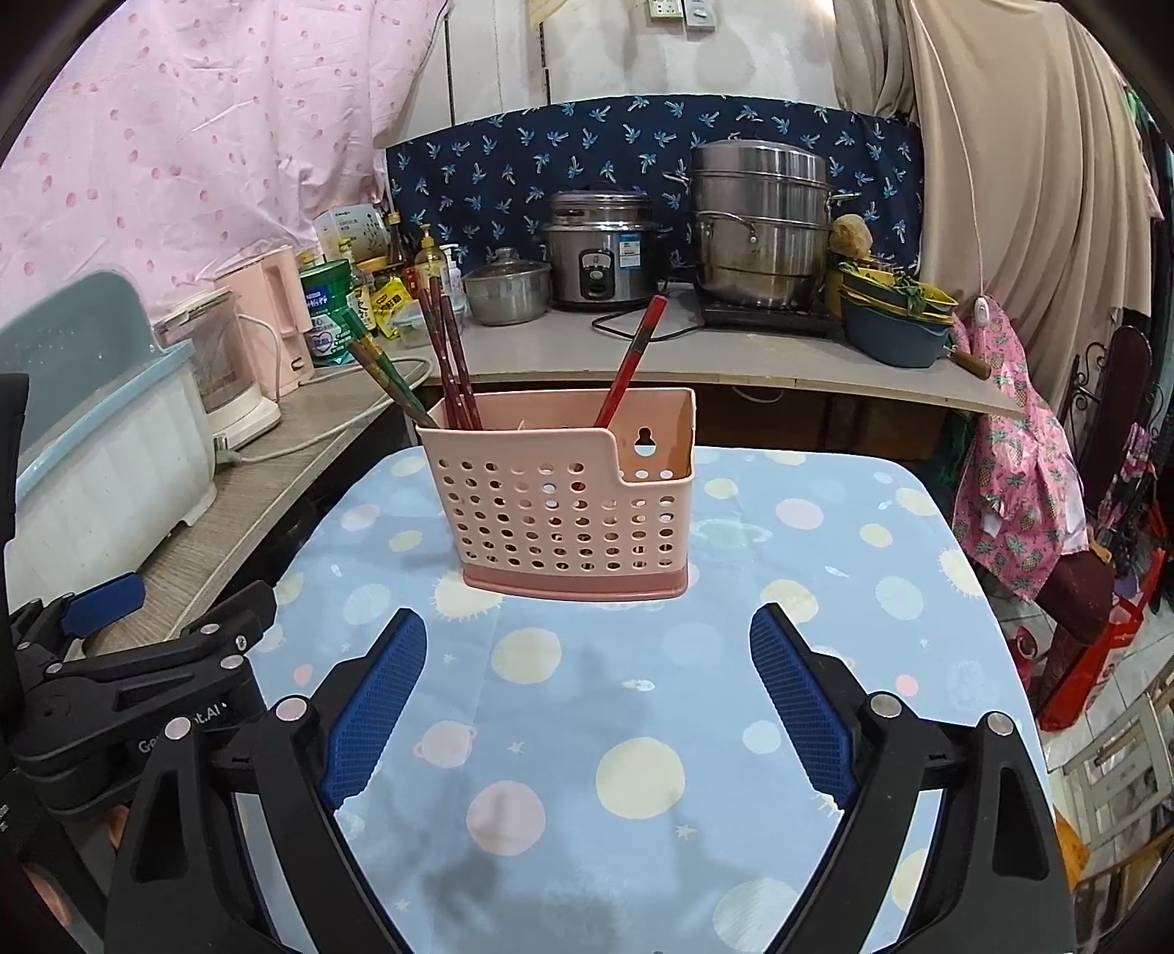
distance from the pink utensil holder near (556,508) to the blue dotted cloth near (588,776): 176 mm
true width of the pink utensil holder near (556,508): 178 mm
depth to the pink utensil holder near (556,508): 305 mm
